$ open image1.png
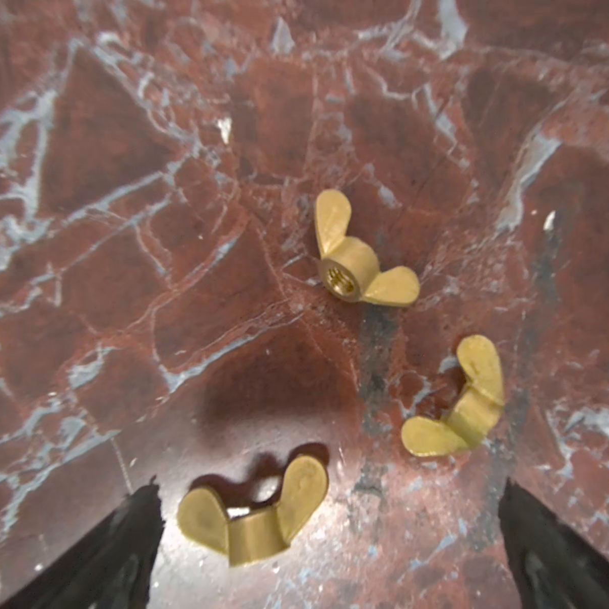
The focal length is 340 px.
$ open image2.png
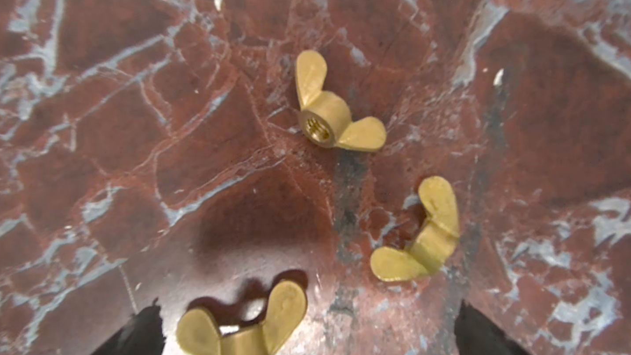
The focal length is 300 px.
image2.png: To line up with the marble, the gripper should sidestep left.
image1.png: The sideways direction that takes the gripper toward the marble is left.
